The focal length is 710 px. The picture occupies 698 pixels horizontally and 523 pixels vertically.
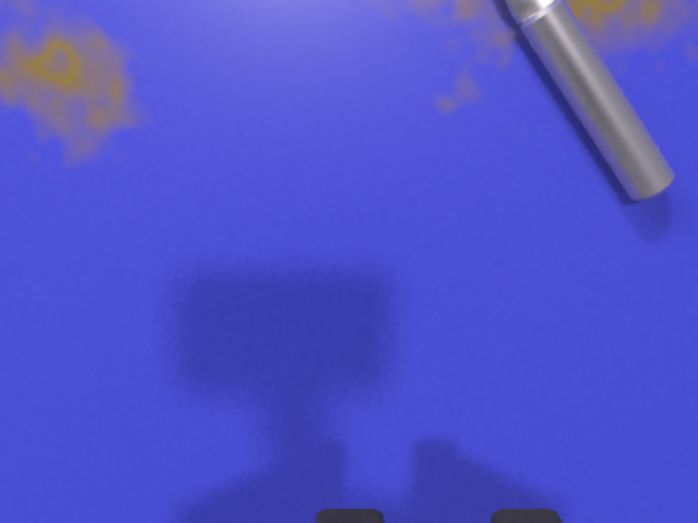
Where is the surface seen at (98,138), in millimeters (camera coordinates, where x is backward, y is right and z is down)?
(-147, -52, -26)

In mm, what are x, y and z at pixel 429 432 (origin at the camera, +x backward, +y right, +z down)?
(-169, 19, 41)

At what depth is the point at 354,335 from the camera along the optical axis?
162mm

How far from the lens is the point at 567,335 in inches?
6.53

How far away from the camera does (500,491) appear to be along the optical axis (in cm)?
17.5

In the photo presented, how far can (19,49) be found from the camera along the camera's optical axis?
0.463 feet

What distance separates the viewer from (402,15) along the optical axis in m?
0.146

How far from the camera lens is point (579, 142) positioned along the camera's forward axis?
0.155 m

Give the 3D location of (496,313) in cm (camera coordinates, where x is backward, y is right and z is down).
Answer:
(-16.3, 3.4, 1.2)

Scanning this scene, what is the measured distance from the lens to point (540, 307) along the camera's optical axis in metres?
0.164

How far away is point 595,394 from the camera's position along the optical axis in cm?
17.0

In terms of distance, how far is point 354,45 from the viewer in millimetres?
146
